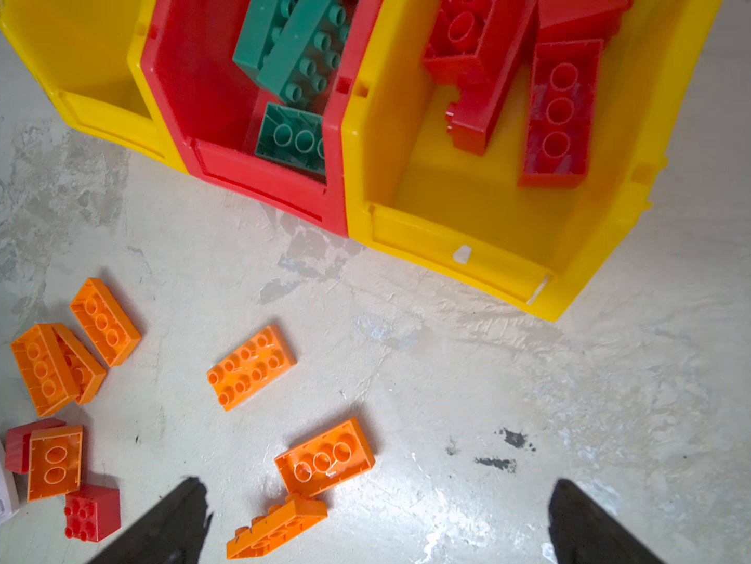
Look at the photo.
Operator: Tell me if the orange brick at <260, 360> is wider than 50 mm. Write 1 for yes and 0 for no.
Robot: 0
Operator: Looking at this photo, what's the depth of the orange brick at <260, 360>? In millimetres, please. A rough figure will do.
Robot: 248 mm
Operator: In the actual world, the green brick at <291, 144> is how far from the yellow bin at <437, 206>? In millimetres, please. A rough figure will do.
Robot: 98 mm
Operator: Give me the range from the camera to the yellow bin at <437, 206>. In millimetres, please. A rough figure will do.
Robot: 216 mm
